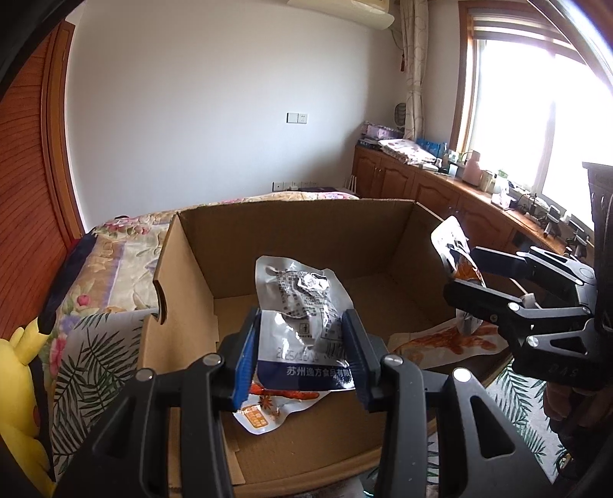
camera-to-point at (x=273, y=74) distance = 1.37 m
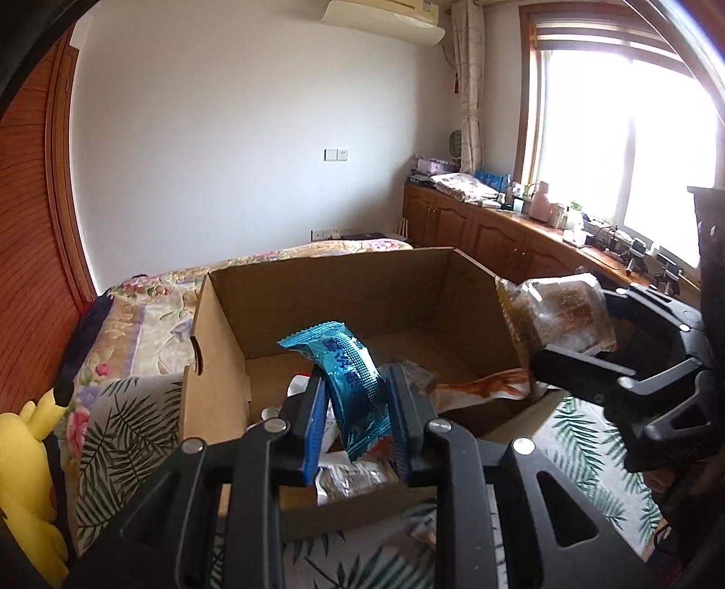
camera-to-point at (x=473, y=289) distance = 0.32 m
